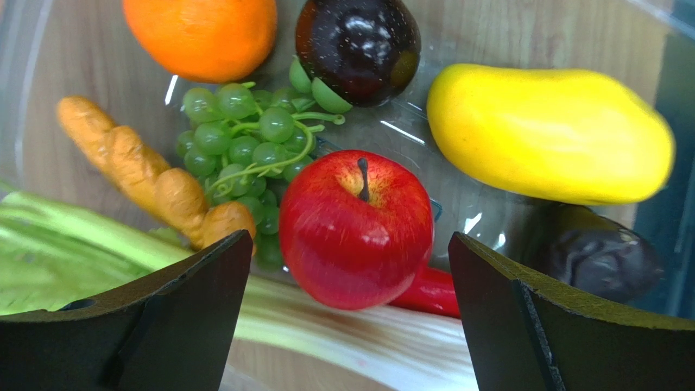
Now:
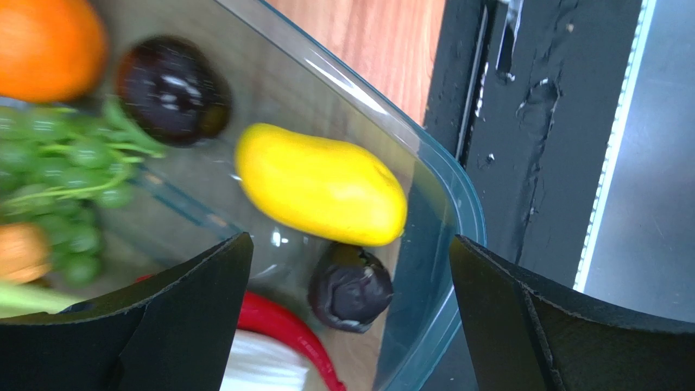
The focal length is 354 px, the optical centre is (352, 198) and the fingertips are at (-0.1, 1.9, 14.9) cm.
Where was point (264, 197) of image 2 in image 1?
[473, 153]
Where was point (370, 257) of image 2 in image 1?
[603, 217]
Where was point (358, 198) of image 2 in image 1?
[609, 138]
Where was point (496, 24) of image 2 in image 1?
out of view
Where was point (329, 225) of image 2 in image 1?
[564, 181]
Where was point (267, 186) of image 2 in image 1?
[478, 138]
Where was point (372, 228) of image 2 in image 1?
[631, 180]
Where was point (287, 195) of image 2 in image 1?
[506, 145]
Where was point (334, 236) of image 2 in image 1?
[563, 195]
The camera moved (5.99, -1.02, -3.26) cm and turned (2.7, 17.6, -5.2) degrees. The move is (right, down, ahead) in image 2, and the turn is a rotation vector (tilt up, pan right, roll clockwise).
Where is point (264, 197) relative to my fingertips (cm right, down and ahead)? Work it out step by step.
Same point in image 1: (473, 153)
Lens distortion: small
Without the rotation = (473, 153) rotated by (-2.7, -17.6, 5.2) degrees = (362, 178)
Shift in x = 362 - 264 = 98 px
Pixels from centre = 362 - 352 = 10 px
Depth = (focal length * move right - pixels from centre * move ahead) / shift = (354 * 5.99 - 10 * (-3.26)) / 98 = (2120.46 - (-32.6)) / 98 = 2153.06 / 98 = 22.0 cm
Right of the camera = (x - centre x) * depth / focal length = (264 - 352) * 22.0 / 354 = -5.5 cm
Down from the camera = (y - centre y) * depth / focal length = (197 - 198) * 22.0 / 354 = -0.1 cm
Offset = (right, down, depth) - fingertips = (-5.5, -0.1, 22.0) - (-0.1, 1.9, 14.9) = (-5.4, -2.0, 7.1) cm
Between the fingers? no
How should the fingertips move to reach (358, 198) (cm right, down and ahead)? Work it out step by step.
Same point in image 1: (609, 138)
Lens distortion: small
Without the rotation = (609, 138) rotated by (-2.7, -17.6, 5.2) degrees = (472, 178)
Shift in x = 472 - 358 = 114 px
Pixels from centre = 472 - 352 = 120 px
Depth = (focal length * move right - pixels from centre * move ahead) / shift = (354 * 5.99 - 120 * (-3.26)) / 114 = (2120.46 - (-391.2)) / 114 = 2511.66 / 114 = 22.0 cm
Right of the camera = (x - centre x) * depth / focal length = (358 - 352) * 22.0 / 354 = 0.4 cm
Down from the camera = (y - centre y) * depth / focal length = (198 - 198) * 22.0 / 354 = 0.0 cm
Offset = (right, down, depth) - fingertips = (0.4, 0.0, 22.0) - (-0.1, 1.9, 14.9) = (0.5, -1.9, 7.1) cm
Between the fingers? no
